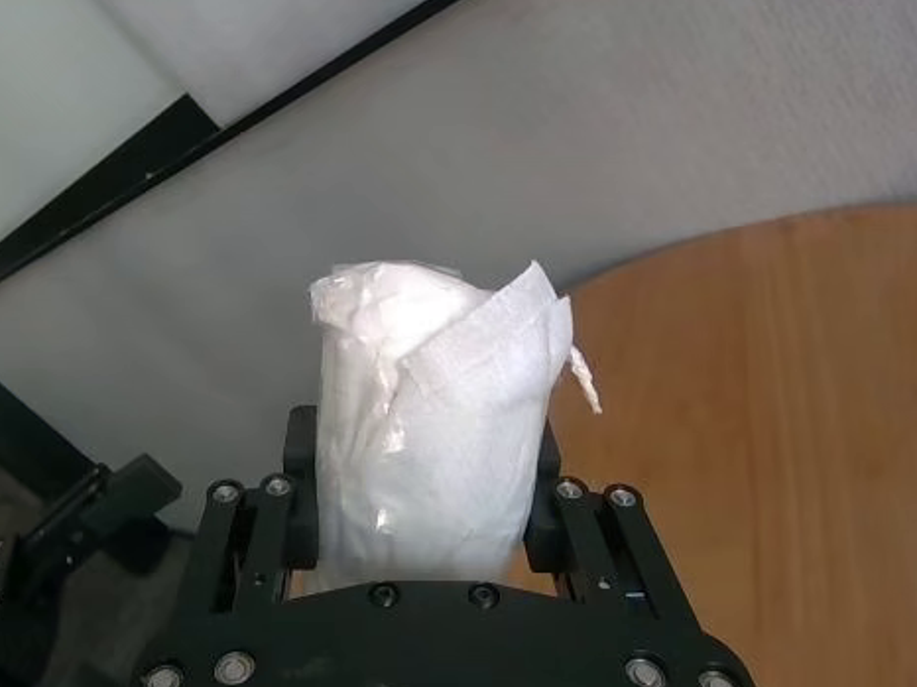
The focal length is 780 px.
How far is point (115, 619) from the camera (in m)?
2.24
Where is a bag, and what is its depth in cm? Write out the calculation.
Location: (435, 416)
Edges: (318, 425), (546, 417)
Apparent span = sqrt((546 - 318)^2 + (425 - 417)^2) = 228 px
Physical span ≈ 4.1 cm
Distance = focal length * physical span / apparent span = 780 * 4.1 / 228 = 14.0 cm
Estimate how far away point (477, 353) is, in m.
0.13
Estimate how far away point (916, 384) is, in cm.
35.6
